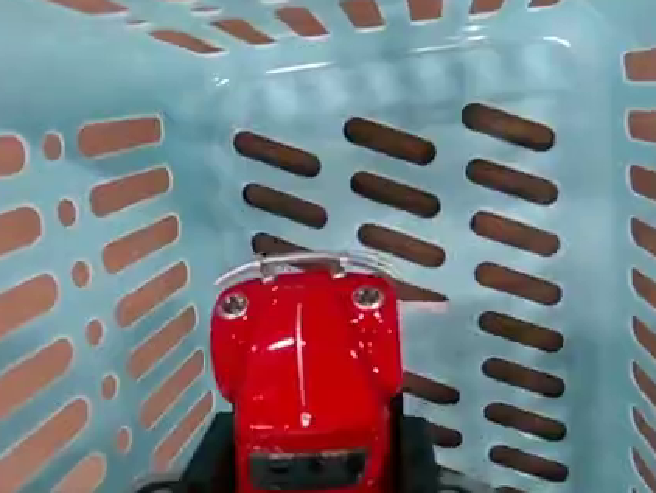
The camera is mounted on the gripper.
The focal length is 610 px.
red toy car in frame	yep
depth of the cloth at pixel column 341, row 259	cloth not found
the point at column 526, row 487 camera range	27.5cm
